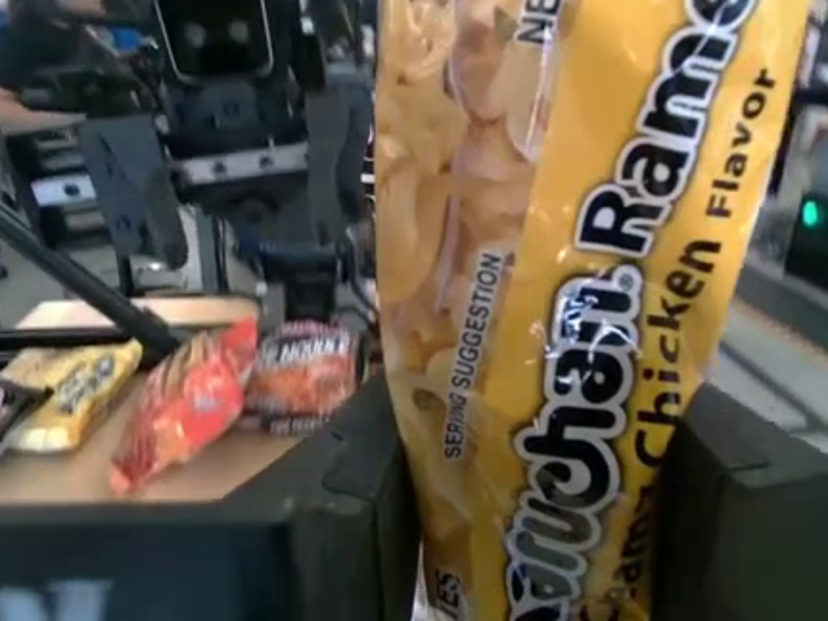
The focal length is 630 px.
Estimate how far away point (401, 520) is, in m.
0.073
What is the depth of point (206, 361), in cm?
50.7
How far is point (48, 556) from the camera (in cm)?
3.6
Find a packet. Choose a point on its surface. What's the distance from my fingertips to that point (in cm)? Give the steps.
Where the fingertips would meet: pixel (494, 377), depth ≈ 10.9 cm
Packet: pixel (524, 487), depth ≈ 7.0 cm
Ahead = object depth − fingertip depth = 7.0 − 10.9 = -3.9 cm
Right of the fingertips ≈ 0.0 cm
Down from the fingertips ≈ 0.6 cm
Straight-line distance = √(ahead² + right² + down²) = √((-3.9)² + 0.0² + 0.6²) = 3.9 cm
